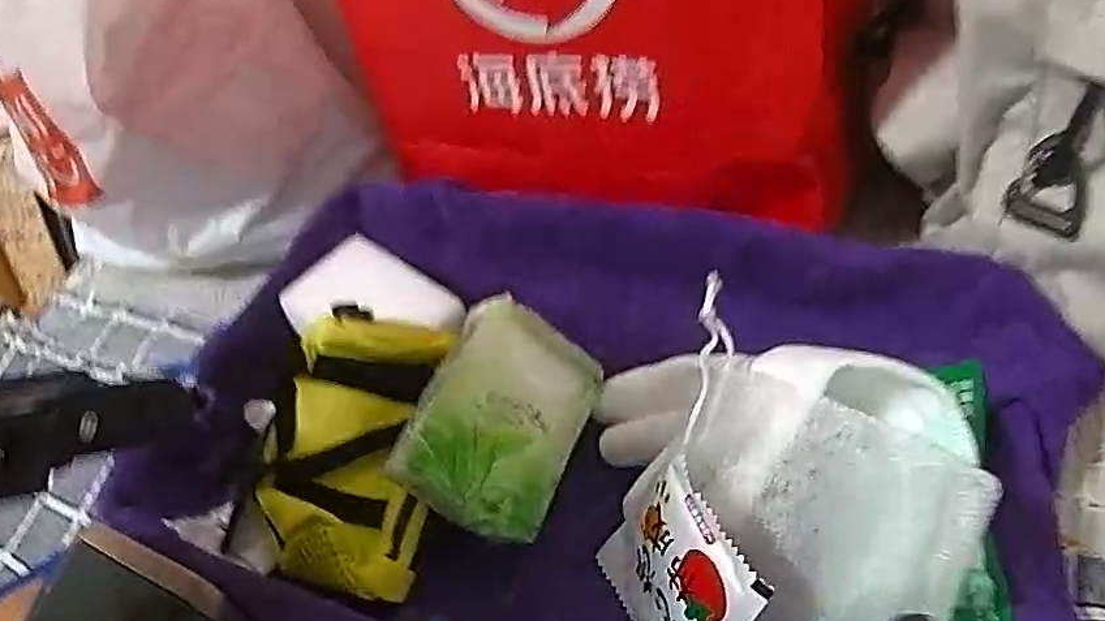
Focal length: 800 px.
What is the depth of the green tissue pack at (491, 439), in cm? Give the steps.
Real size ≈ 7.8 cm
Opposite edges: (449, 522), (551, 326)
Size in pixels = √((551 - 449)² + (522 - 326)²) = 221 px
Depth = focal length · real size / size in pixels = 800 · 7.8 / 221 = 28.2 cm
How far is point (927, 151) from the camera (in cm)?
30.6
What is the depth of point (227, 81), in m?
0.326
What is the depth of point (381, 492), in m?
0.275
